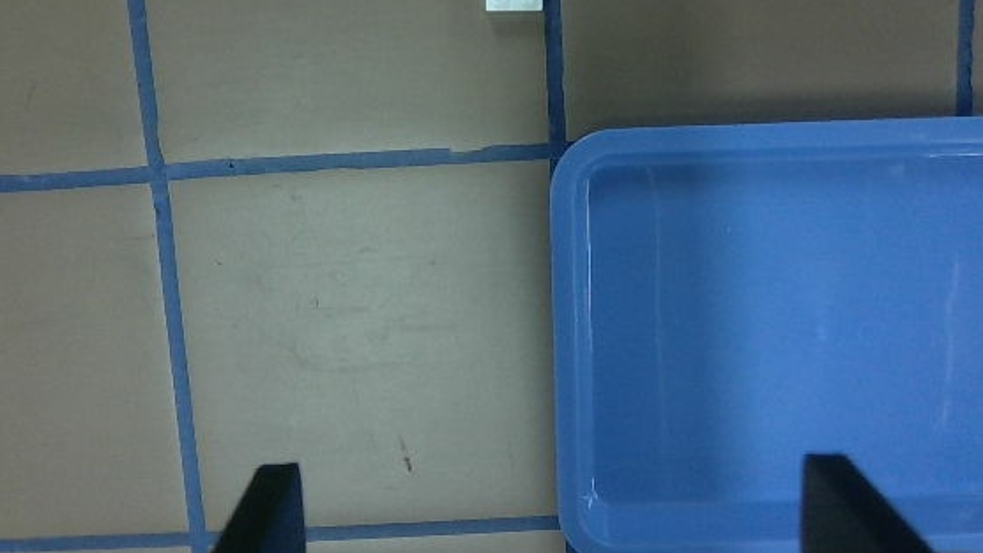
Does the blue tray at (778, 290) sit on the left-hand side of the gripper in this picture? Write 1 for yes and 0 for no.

0

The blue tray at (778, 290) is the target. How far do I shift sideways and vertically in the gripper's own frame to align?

right 165 millimetres / down 46 millimetres

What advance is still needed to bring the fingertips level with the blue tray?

around 336 millimetres

